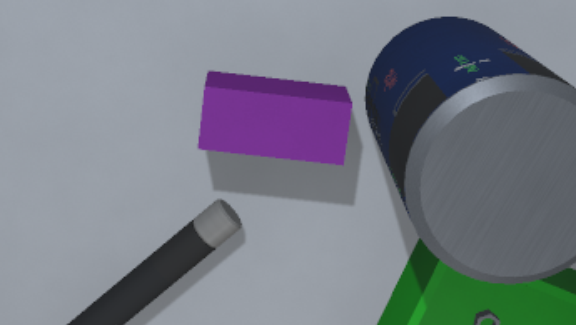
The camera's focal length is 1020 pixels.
**Point (426, 189) — depth?**
approx. 12.0 in

**the marker seen at (112, 309) or the can seen at (491, 152) nearer to camera**
the can

**The block seen at (274, 117) is how far from the camera?**
approx. 15.4 in

**Let me know whether point (356, 249) is farther from the camera than 8 in.**
yes

**Out of point (126, 9) and point (398, 142), which one is the farther away?**
point (126, 9)

